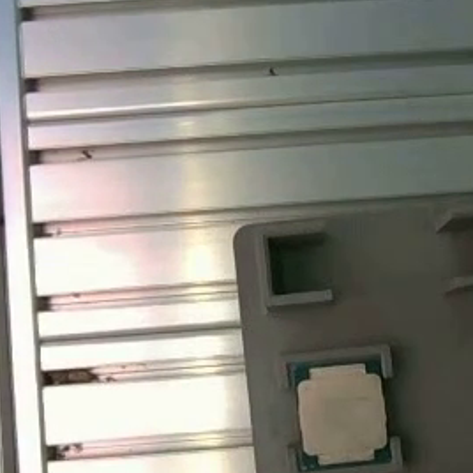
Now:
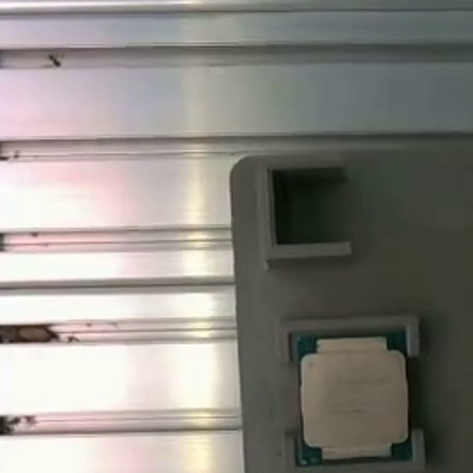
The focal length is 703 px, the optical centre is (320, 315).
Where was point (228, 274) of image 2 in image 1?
[235, 319]
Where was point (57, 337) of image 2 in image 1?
[97, 378]
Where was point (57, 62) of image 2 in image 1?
[89, 156]
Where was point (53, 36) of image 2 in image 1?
[86, 136]
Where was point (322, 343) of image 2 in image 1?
[314, 371]
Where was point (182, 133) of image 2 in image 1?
[193, 208]
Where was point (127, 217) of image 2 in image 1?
[152, 278]
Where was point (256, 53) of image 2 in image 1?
[249, 141]
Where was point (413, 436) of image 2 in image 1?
[392, 443]
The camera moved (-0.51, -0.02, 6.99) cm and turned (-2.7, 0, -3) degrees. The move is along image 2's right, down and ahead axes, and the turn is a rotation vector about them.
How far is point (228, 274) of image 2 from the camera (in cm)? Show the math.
Same point in image 1: (235, 319)
Lens distortion: small
Without the rotation = (235, 319) rotated by (2.7, 0, 3) degrees = (236, 281)
Parallax in x = 236 - 228 = 8 px, too small to triangulate
Depth by eye: about 30.2 cm
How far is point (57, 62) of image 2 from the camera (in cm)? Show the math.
Same point in image 1: (89, 156)
Lens distortion: small
Without the rotation = (89, 156) rotated by (2.7, 0, 3) degrees = (96, 109)
Parallax in y = 109 - 62 = 47 px
Pixels from centre = 109 - 315 = -206 px
Depth = (focal length * move down - pixels from centre * move ahead) / parallax = (703 * (-0.02) - (-206) * 6.99) / 47 = (-14.06 - (-1439.94)) / 47 = 1425.88 / 47 = 30.3 cm
